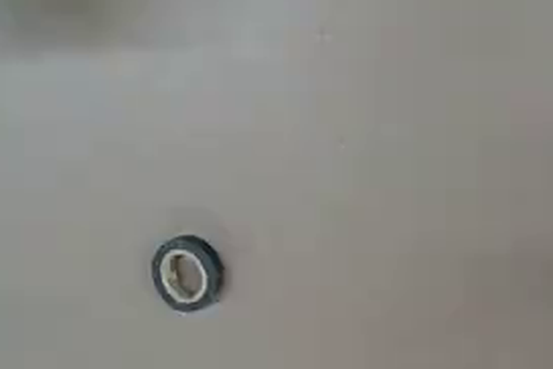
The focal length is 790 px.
**Set the gripper width for the small tape roll: how wide is it (centimeters)? Answer in JSON.**
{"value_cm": 5.3}

**From this vantage point, how far off is the small tape roll (centimeters)? Answer in JSON.**
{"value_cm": 58.6}

